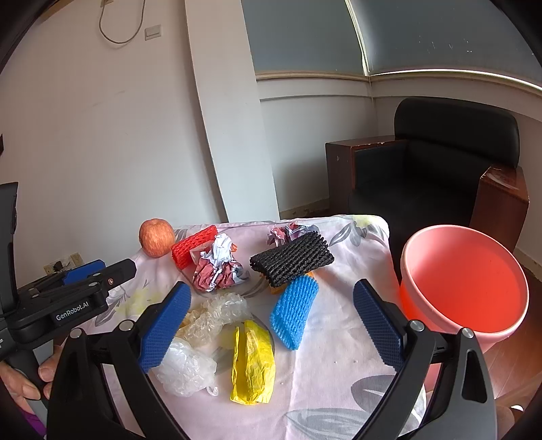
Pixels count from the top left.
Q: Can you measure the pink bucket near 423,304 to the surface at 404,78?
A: roughly 146.6 cm
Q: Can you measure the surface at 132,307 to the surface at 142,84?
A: roughly 102.1 cm
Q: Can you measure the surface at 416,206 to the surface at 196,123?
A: roughly 104.4 cm
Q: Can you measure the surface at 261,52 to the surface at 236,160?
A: roughly 71.5 cm
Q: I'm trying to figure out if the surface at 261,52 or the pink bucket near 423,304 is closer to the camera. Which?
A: Looks like the pink bucket near 423,304.
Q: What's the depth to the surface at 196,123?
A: Depth: 89.9 cm.
